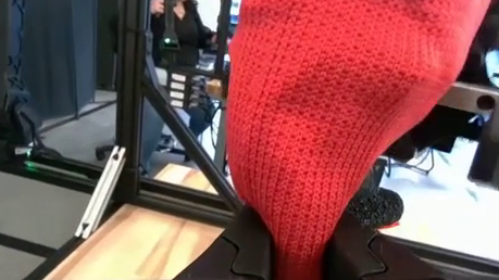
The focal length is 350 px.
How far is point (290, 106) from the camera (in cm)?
7.6
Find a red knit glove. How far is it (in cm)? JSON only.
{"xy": [351, 119], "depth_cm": 7.6}
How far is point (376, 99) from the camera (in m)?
0.07
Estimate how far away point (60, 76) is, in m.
2.89
